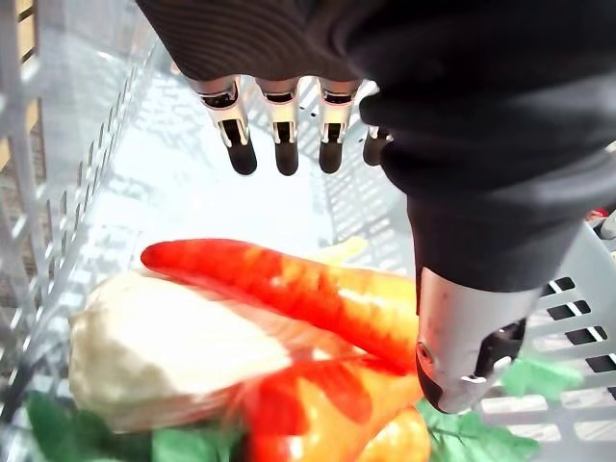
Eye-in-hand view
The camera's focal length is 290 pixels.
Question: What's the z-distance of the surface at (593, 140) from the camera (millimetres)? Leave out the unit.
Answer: 46

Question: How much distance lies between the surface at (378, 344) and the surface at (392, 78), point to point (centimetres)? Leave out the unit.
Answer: 11.7

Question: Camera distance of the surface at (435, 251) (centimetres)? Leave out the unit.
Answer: 7.1

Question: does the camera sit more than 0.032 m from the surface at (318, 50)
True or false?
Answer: True

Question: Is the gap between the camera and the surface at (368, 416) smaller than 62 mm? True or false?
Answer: False

